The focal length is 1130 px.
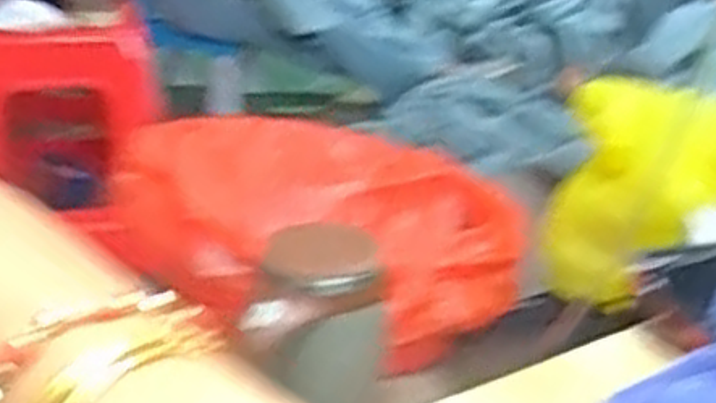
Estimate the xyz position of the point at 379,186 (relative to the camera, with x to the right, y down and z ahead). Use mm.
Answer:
(17, -12, 902)

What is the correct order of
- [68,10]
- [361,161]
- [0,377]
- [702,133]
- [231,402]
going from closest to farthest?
[231,402] < [0,377] < [702,133] < [361,161] < [68,10]

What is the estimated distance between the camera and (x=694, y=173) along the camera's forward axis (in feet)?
2.656

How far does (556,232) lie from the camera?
0.937m

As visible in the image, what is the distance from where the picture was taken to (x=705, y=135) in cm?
83.5

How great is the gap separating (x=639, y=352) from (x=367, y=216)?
0.377 meters

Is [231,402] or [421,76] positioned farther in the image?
[421,76]

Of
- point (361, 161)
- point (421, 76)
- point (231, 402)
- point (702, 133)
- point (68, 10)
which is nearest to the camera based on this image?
point (231, 402)

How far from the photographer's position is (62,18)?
6.184 feet

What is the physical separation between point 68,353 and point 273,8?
2.603 metres

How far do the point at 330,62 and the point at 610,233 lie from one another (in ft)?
6.453

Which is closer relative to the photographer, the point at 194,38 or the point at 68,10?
the point at 68,10

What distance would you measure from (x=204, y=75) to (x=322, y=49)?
0.309m

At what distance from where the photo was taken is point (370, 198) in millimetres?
913

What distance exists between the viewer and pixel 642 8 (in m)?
2.863

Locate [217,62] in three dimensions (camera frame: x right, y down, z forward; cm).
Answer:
(-34.6, -34.6, 285.7)

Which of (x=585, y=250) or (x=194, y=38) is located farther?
(x=194, y=38)

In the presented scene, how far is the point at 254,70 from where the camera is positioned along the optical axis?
2.825 meters

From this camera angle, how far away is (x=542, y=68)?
114.78 inches

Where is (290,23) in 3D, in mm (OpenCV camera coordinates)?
(-165, -437, 2804)

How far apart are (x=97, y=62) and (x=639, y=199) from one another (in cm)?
125.3

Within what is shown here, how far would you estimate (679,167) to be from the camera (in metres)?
0.824

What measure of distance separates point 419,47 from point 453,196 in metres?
1.998
